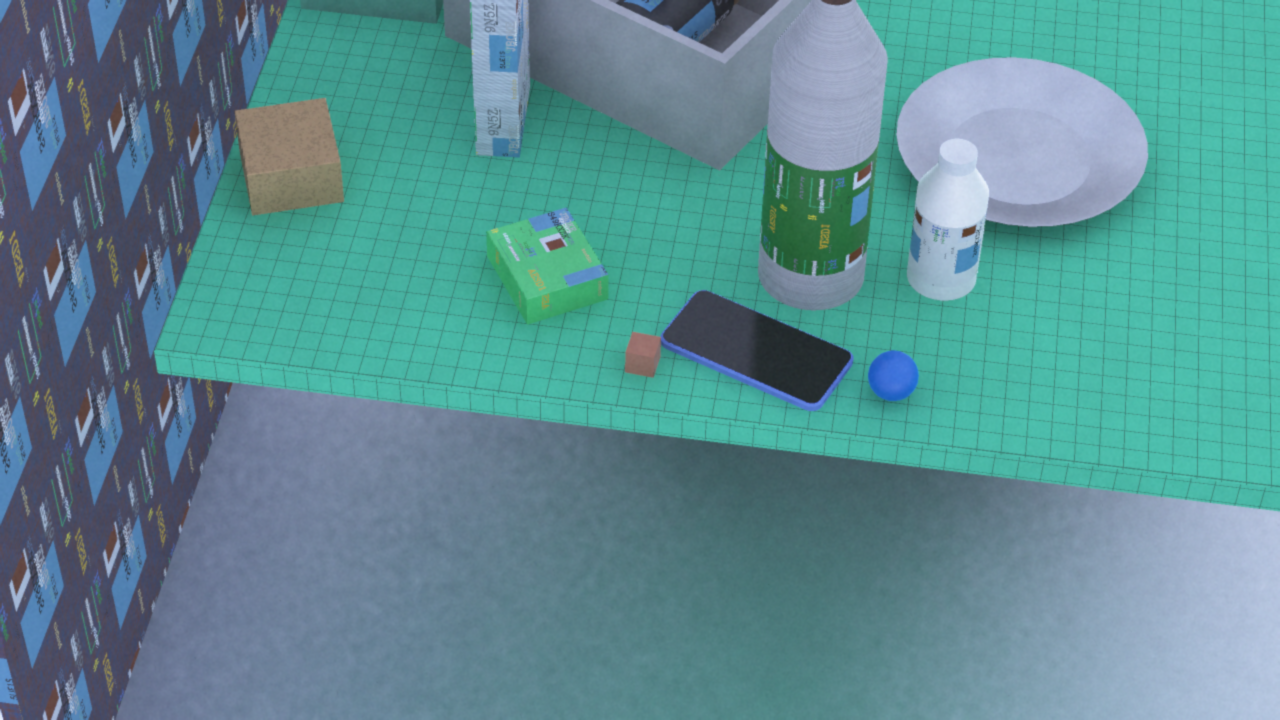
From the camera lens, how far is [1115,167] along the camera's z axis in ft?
7.458

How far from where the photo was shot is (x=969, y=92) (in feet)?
7.669

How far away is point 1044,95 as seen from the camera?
2.339m

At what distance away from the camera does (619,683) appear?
2896mm

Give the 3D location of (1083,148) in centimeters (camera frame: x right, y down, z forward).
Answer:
(38.4, -18.3, 230.1)

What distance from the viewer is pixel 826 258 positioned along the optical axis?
2.126 m

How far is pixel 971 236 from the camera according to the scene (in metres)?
2.131

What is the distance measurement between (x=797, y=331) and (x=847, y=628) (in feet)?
2.881

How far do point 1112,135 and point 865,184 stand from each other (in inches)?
12.60

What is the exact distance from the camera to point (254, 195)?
2218 mm

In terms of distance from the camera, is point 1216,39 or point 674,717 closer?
point 1216,39

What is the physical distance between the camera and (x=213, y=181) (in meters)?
2.989

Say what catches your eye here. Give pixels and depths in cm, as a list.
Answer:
- bottle (948,224): 211.6 cm
- block (642,354): 210.0 cm

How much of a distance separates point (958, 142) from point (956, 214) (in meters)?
0.057

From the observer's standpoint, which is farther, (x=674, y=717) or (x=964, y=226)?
(x=674, y=717)

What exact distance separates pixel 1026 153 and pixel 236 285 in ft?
2.248

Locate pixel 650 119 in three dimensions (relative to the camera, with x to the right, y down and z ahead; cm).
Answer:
(0.9, -20.8, 229.5)

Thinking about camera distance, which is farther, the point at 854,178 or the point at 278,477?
the point at 278,477
